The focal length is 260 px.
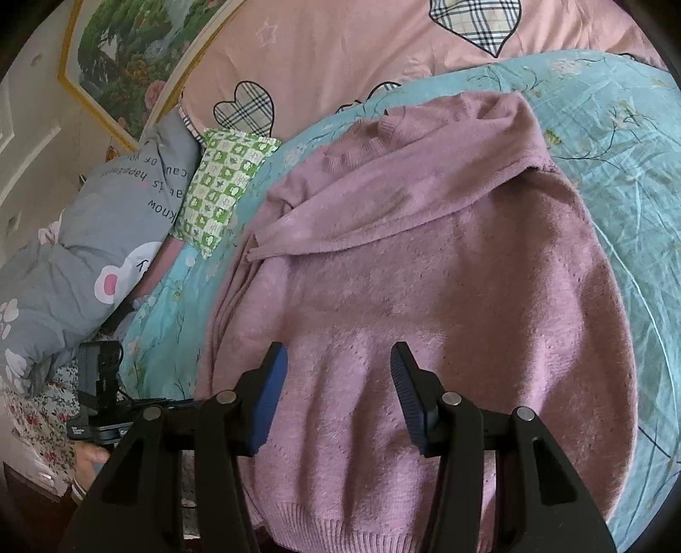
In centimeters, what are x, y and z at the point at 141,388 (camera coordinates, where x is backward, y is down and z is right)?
(-42.5, 22.7, -43.3)

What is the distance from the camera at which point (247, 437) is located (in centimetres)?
6.3

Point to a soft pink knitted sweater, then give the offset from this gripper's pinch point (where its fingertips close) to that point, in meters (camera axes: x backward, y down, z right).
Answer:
(426, 277), offset (-0.085, -0.044, 0.073)

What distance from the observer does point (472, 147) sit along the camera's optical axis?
0.790 ft

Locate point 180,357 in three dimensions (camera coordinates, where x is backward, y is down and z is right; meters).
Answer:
(-0.408, 0.132, -0.290)

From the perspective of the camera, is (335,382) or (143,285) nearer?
(335,382)

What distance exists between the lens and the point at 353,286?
0.253 meters

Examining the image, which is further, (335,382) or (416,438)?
(335,382)

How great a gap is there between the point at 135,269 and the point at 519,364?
717mm

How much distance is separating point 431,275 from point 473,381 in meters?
0.097

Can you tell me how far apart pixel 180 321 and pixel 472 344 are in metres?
0.533

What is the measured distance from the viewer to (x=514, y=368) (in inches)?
5.01

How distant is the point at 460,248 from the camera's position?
0.210m

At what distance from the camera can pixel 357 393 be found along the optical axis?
0.613 feet

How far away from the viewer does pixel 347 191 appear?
332 millimetres

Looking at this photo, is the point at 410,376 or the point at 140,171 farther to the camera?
the point at 140,171

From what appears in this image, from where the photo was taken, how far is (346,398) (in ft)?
0.615

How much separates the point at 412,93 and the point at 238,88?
418 mm
